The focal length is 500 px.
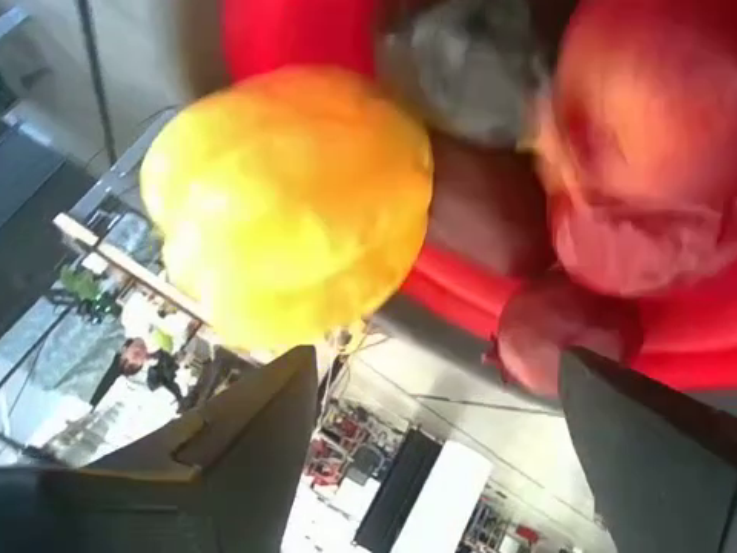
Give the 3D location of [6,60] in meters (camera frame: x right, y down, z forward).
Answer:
(-2.167, -1.297, 3.130)

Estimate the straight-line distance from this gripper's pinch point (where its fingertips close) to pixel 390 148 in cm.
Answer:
6.1

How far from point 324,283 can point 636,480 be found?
0.087m

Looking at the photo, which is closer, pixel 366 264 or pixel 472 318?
pixel 366 264

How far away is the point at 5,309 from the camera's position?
3240mm

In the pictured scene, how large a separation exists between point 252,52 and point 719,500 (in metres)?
0.143

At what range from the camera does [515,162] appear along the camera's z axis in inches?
5.76

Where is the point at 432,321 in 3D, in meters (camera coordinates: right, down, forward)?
(0.030, 0.021, 0.227)

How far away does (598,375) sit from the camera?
3.43 inches

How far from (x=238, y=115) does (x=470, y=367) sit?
15.7 centimetres

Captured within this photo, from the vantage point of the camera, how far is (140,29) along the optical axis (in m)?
2.374

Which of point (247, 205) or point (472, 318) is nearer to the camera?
point (247, 205)

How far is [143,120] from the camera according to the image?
3.146 metres

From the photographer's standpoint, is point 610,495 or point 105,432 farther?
point 105,432

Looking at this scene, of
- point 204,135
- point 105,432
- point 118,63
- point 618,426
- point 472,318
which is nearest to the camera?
point 618,426

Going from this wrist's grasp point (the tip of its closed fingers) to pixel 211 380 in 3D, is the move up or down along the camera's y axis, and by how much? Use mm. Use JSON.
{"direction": "down", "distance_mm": 678}

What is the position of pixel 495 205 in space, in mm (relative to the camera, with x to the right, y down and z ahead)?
(39, -22, 152)

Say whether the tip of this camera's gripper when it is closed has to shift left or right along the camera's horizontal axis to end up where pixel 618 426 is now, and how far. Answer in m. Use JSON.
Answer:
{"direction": "right", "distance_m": 0.024}

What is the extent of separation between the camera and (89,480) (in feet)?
0.129

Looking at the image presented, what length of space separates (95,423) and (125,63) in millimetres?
2350

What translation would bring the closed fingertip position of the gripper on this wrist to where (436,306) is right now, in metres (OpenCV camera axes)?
(0.013, -0.007, 0.112)

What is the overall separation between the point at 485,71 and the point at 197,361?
3497mm

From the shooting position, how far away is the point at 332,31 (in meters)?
0.137

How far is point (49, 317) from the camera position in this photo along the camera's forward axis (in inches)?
131.23

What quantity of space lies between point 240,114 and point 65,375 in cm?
379.8

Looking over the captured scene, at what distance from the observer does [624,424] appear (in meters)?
0.078

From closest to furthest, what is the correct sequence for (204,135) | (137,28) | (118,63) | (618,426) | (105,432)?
(618,426) → (204,135) → (137,28) → (118,63) → (105,432)
